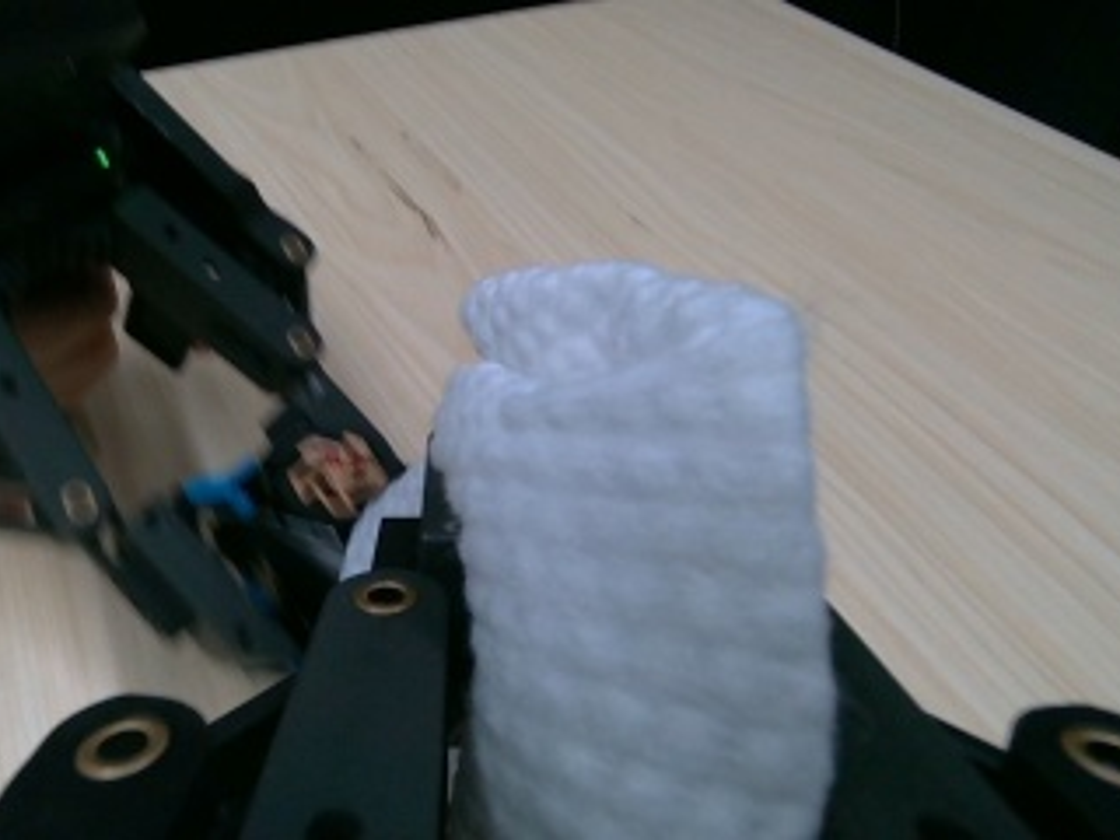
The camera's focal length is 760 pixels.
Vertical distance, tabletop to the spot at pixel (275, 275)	7.5 centimetres
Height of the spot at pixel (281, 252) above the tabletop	7.9 centimetres
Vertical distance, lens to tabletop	17.6 centimetres
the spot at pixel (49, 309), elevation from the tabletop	6.3 centimetres
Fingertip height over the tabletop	8.9 centimetres
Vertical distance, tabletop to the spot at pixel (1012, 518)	0.0 centimetres
